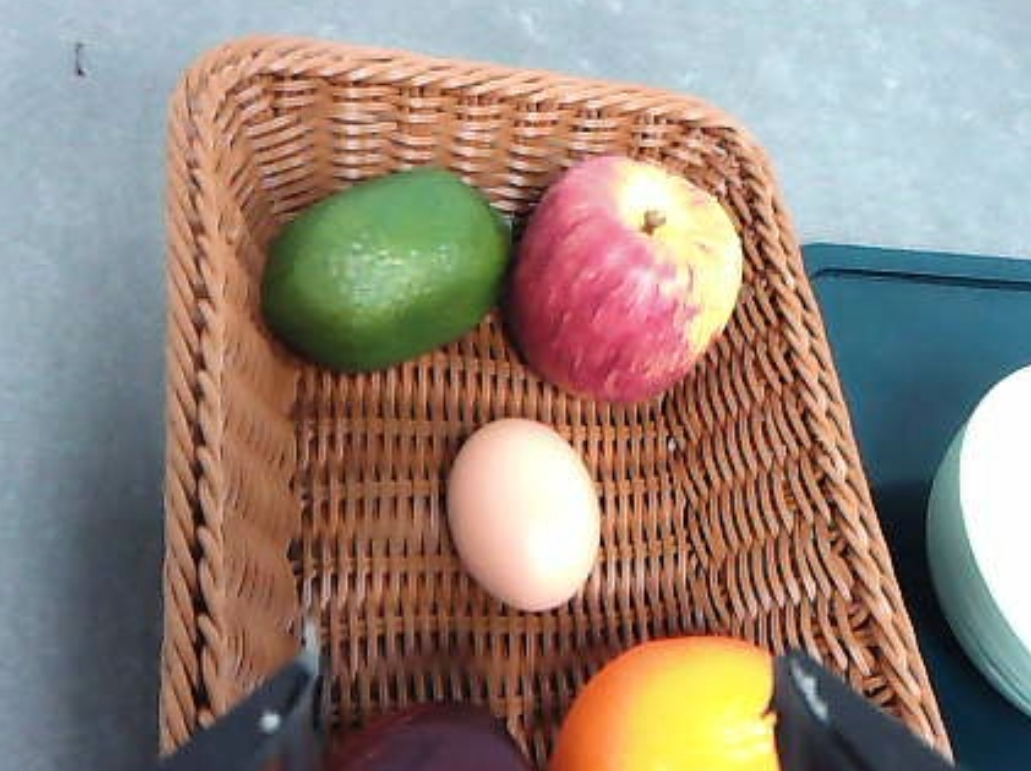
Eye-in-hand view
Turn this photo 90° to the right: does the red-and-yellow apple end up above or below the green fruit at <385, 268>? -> Below
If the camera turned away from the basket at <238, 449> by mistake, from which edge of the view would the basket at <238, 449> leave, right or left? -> Left
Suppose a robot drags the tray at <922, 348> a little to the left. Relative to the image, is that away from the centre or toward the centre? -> Toward the centre
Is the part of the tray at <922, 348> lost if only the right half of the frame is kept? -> No
